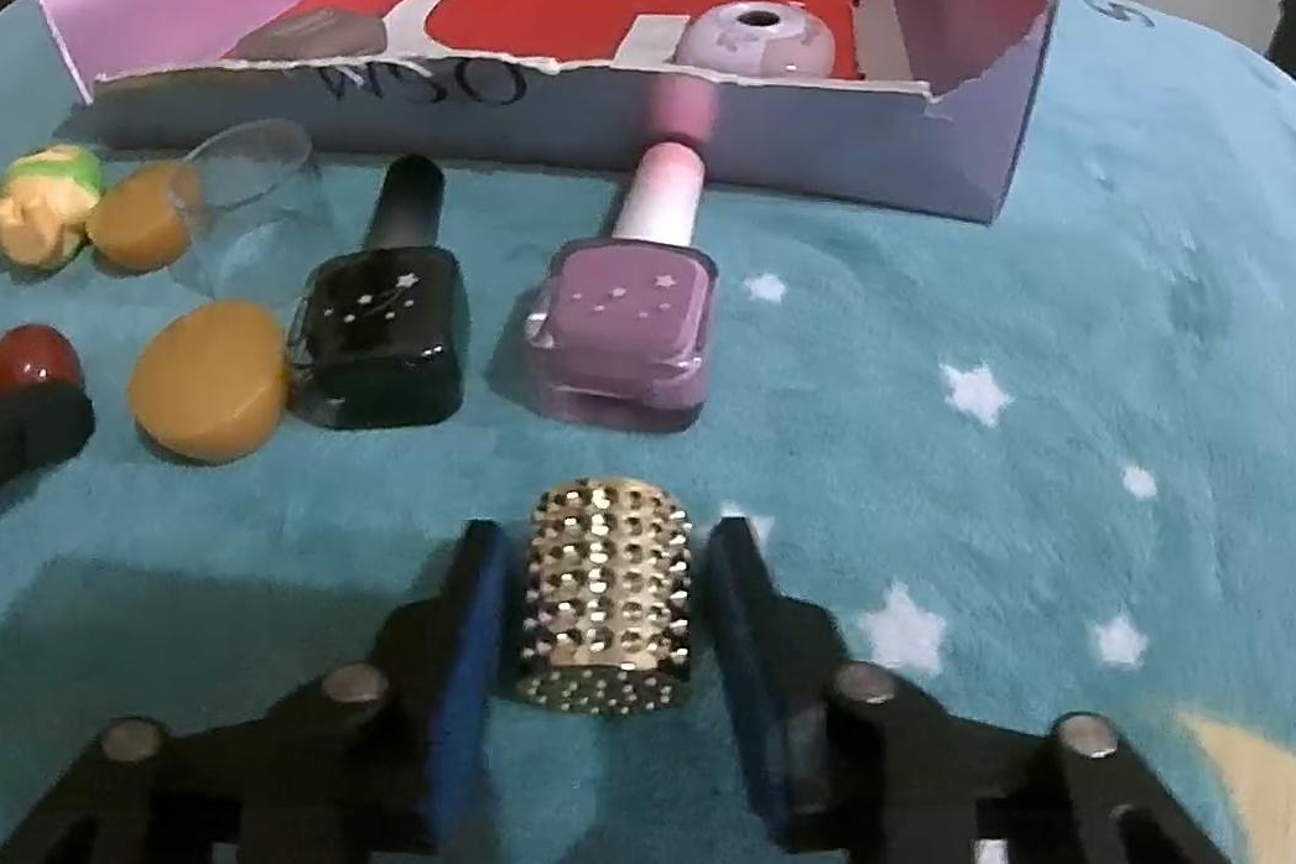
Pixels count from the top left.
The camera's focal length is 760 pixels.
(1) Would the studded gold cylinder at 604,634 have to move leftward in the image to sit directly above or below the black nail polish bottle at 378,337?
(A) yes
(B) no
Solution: A
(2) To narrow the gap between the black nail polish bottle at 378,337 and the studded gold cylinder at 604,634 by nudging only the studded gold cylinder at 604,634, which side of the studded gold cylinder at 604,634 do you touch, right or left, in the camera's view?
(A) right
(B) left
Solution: A
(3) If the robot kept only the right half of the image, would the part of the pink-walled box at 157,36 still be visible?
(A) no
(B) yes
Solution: A
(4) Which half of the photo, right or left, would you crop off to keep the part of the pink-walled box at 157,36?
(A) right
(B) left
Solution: A
